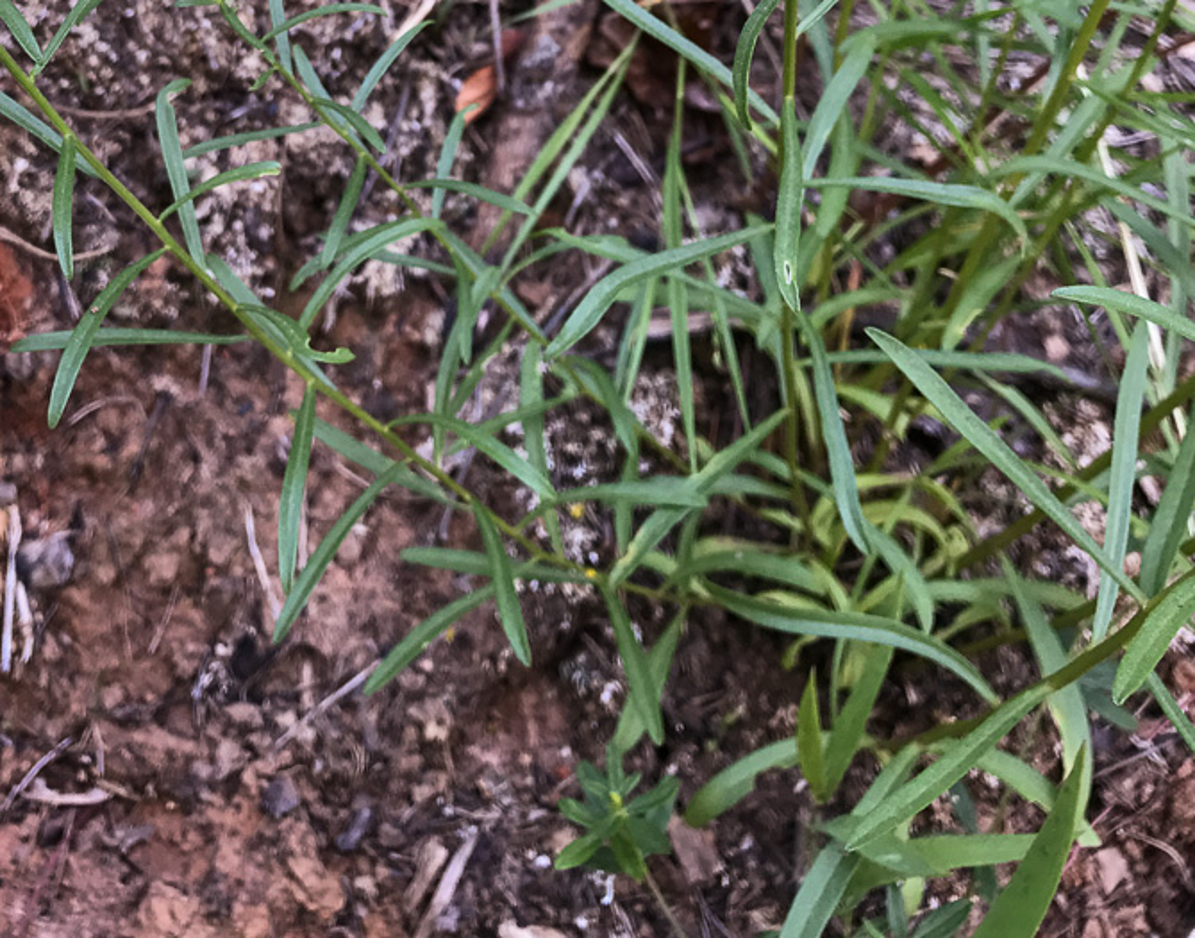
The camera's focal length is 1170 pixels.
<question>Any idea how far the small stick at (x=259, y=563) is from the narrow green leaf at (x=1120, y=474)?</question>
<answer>About 6.1 inches apart.</answer>
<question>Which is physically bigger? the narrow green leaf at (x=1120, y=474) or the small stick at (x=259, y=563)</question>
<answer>The narrow green leaf wins.</answer>
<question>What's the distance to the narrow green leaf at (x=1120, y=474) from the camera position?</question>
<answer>The narrow green leaf at (x=1120, y=474) sits about 6.5 inches away.</answer>
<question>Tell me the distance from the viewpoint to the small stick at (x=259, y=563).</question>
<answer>About 9.1 inches from the camera.</answer>
